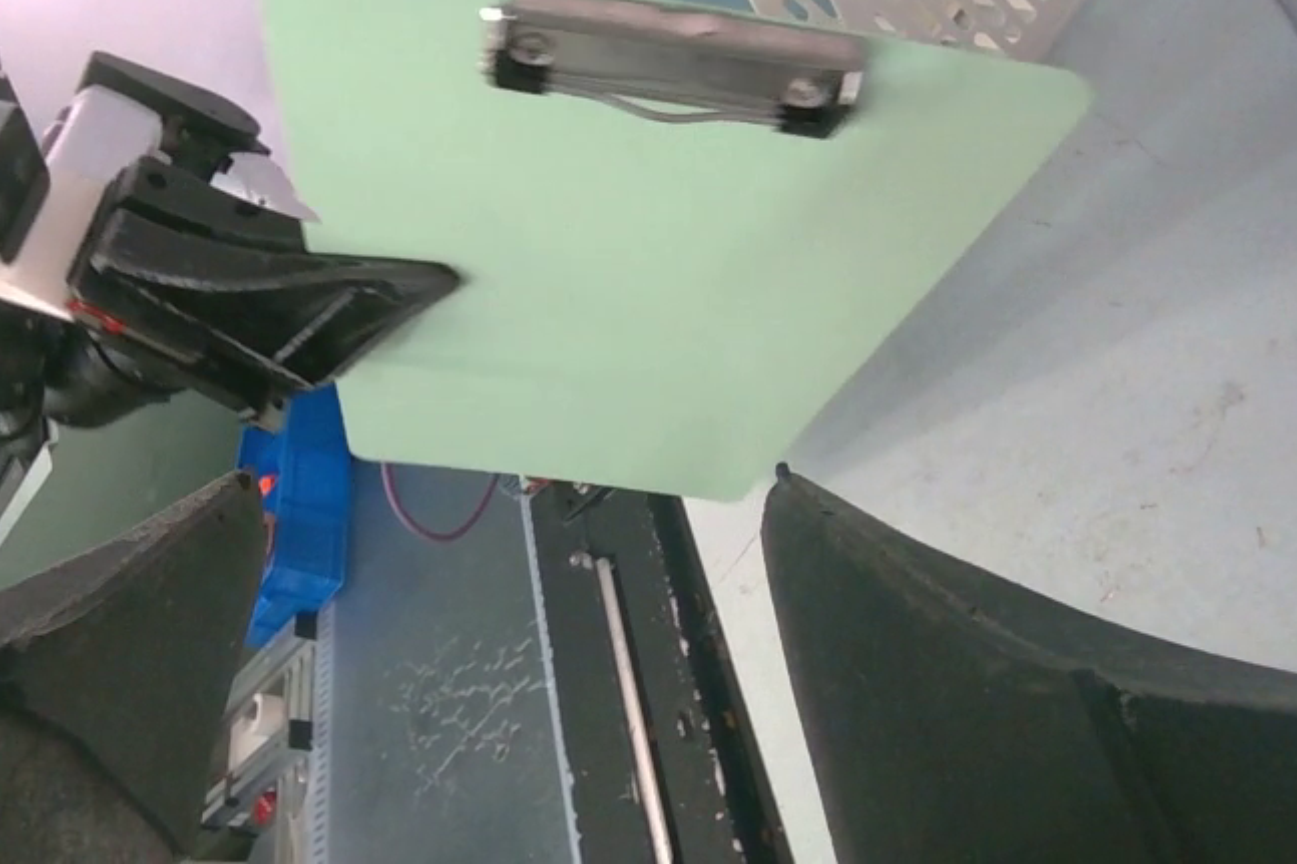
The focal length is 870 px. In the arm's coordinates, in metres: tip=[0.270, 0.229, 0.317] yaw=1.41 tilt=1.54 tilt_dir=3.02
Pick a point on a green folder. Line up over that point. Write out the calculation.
Green folder: at (694, 261)
Where the gripper would land: (1209, 743)
Gap right in the image ≈ -0.030 m
Gap up in the image ≈ 0.136 m
Image right, in the arm's axes = (cos(yaw), sin(yaw)) = (cos(1.41), sin(1.41)) = (0.160, 0.987)
Image up, in the arm's axes = (-sin(yaw), cos(yaw)) = (-0.987, 0.160)
Move = gap right * image right + gap up * image up = -0.030 * (0.160, 0.987) + 0.136 * (-0.987, 0.160) = (-0.139, -0.008) m
Target = tip + move = (0.270, 0.229) + (-0.139, -0.008) = (0.131, 0.221) m
Length of the move = sqrt((-0.139)^2 + (-0.008)^2) = 0.139 m
Already lined up (within 0.02 m)? 0.139 >= 0.02, so no
